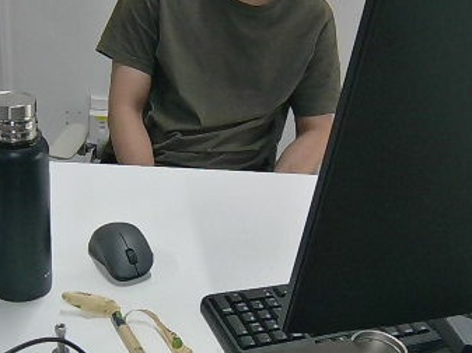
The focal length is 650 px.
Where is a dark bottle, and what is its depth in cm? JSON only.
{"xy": [14, 163], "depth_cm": 64.3}
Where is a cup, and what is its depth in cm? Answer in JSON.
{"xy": [381, 349], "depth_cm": 65.2}
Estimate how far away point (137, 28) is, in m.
1.323
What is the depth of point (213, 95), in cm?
134.3
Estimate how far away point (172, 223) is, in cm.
91.2
